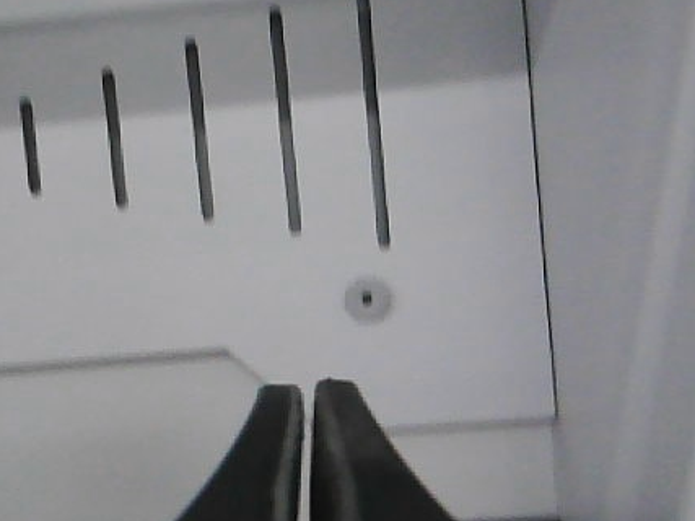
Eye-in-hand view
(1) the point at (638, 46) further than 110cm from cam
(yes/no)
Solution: no
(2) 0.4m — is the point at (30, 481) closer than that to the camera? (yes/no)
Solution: no
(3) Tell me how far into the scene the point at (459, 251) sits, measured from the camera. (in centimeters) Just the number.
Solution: 90.9
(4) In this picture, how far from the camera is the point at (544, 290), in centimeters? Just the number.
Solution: 91.0
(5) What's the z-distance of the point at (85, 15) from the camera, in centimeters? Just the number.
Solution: 89.9
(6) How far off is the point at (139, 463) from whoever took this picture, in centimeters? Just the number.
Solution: 96.8
